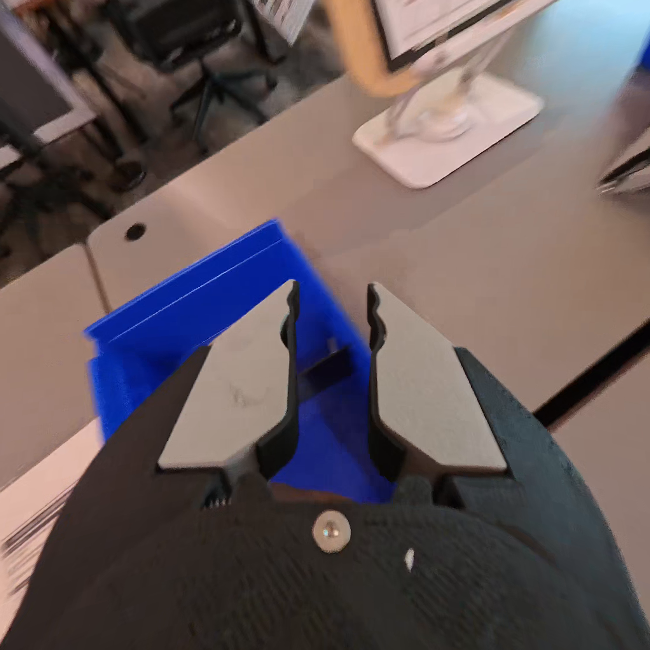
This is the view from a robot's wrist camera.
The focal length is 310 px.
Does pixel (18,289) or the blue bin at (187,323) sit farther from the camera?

pixel (18,289)

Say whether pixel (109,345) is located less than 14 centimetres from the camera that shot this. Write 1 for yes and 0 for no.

0

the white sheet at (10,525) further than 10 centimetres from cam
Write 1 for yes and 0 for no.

1

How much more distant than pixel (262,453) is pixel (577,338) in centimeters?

approx. 22.7 centimetres

